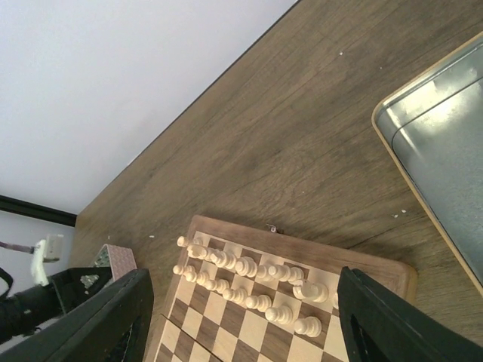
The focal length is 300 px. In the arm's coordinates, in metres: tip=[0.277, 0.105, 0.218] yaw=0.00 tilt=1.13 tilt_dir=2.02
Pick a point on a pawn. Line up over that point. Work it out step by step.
Pawn: pixel (309, 326)
Going straight down, the gripper lands at: (424, 322)
Error right in the image ≈ -0.078 m
Error up in the image ≈ -0.002 m
Image right, in the arm's axes = (cos(yaw), sin(yaw)) = (cos(0.00), sin(0.00)) = (1.000, 0.000)
Image up, in the arm's axes = (-sin(yaw), cos(yaw)) = (0.000, 1.000)
Move = error right × image right + error up × image up = -0.078 × (1.000, 0.000) + (-0.002) × (0.000, 1.000) = (-0.078, -0.002) m
New position = tip + move = (0.277, 0.105) + (-0.078, -0.002) = (0.199, 0.103) m
Distance to move = √((-0.078)² + (-0.002)²) = 0.078 m
Lined up before the move (within 0.02 m)? 0.078 ≥ 0.02, so no
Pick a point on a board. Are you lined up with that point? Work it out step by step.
Board: pixel (232, 332)
Going straight down, the gripper lands at: (424, 322)
Error right in the image ≈ -0.181 m
Error up in the image ≈ -0.004 m
Image right, in the arm's axes = (cos(yaw), sin(yaw)) = (cos(0.00), sin(0.00)) = (1.000, 0.000)
Image up, in the arm's axes = (-sin(yaw), cos(yaw)) = (0.000, 1.000)
Move = error right × image right + error up × image up = -0.181 × (1.000, 0.000) + (-0.004) × (0.000, 1.000) = (-0.181, -0.004) m
New position = tip + move = (0.277, 0.105) + (-0.181, -0.004) = (0.096, 0.101) m
Distance to move = √((-0.181)² + (-0.004)²) = 0.181 m
Lined up (within 0.02 m)? 0.181 ≥ 0.02, so no
